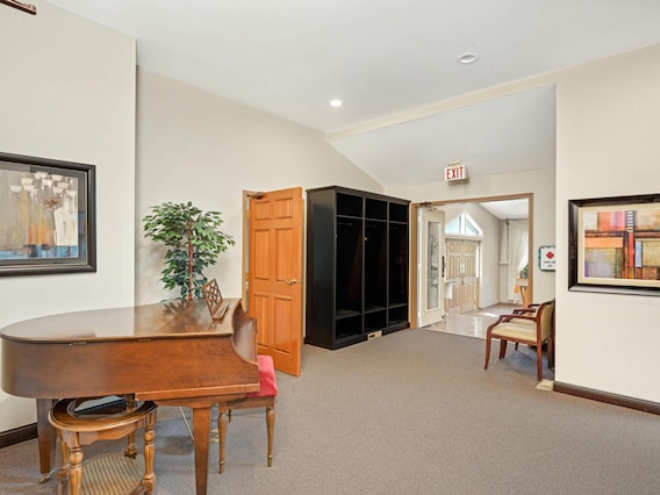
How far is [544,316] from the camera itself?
3.85 m

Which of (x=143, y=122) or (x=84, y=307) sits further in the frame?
(x=143, y=122)

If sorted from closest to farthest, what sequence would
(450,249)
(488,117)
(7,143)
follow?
(7,143) → (488,117) → (450,249)

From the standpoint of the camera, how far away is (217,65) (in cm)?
367

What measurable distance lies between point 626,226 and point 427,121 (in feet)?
8.28

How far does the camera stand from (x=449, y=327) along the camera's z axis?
671 cm

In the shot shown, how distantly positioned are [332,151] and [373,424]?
4.15 meters

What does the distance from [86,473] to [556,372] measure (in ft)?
12.6

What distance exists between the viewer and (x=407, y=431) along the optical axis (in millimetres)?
2751

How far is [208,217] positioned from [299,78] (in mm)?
1732

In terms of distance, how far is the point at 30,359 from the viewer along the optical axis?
1.76 m

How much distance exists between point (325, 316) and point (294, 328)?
3.60 feet

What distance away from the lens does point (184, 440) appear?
269 centimetres

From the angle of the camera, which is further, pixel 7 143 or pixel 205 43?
pixel 205 43

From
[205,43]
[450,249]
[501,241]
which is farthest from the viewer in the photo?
[501,241]

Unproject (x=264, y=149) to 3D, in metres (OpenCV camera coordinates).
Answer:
(-0.85, -1.28, 4.88)

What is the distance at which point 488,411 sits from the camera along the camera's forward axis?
308 centimetres

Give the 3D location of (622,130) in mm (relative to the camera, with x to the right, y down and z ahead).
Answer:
(2559, -1022, 3147)

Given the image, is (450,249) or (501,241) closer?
(450,249)

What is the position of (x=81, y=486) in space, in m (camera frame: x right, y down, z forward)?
(-1.40, 1.35, 2.15)

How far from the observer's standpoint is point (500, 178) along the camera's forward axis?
5.40 m

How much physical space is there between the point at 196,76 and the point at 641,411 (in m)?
5.17

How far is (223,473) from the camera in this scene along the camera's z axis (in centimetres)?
228
